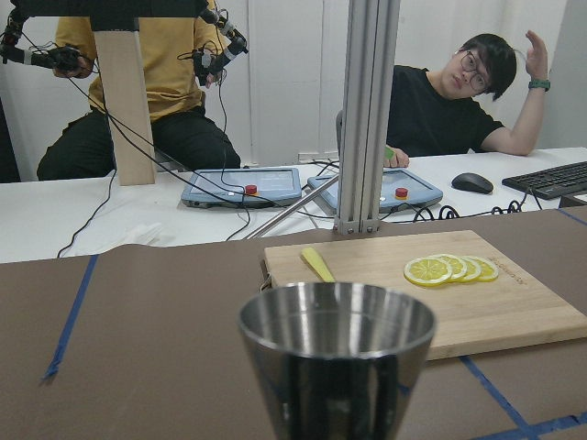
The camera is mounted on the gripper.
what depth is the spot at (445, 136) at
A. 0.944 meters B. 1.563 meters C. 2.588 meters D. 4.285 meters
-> B
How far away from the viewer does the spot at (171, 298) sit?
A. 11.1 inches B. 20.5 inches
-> B
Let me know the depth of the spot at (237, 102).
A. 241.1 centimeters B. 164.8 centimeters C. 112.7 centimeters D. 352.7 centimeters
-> A
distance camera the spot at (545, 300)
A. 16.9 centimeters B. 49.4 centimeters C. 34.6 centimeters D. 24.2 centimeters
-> B
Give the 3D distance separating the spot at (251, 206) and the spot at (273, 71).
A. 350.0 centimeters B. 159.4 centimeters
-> B
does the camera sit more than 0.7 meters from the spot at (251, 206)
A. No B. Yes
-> B
